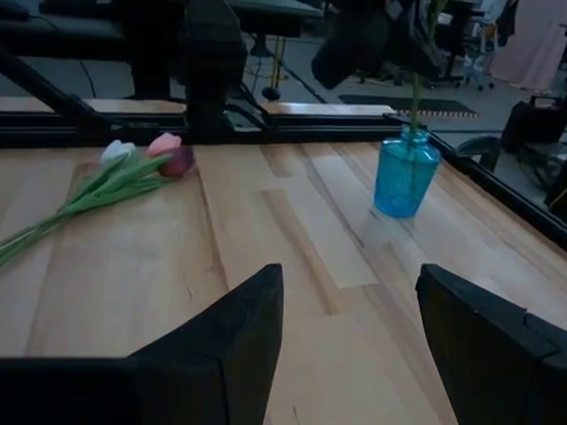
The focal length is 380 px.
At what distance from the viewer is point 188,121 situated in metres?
0.546

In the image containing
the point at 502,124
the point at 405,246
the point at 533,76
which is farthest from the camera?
the point at 533,76

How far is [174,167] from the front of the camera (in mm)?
456

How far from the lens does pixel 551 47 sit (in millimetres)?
4195

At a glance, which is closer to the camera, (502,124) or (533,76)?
(502,124)

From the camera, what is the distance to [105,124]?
51.2 centimetres

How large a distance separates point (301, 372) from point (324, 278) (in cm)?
9.9

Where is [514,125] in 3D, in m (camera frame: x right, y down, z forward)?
(1.798, -0.678, 2.825)

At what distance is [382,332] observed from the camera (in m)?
0.299

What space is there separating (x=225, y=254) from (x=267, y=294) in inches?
11.21

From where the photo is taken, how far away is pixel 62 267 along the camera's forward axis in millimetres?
331

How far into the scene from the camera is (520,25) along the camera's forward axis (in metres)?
4.395

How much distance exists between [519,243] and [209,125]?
0.426 metres

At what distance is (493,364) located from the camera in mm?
66

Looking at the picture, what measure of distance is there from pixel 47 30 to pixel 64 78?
0.286 ft

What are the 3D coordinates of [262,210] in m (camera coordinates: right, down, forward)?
(-0.022, -0.002, 0.430)

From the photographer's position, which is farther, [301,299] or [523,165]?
[523,165]

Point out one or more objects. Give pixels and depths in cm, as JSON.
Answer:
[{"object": "blue vase", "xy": [405, 177], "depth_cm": 41.9}, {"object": "loose tulips", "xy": [115, 171], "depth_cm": 42.5}]
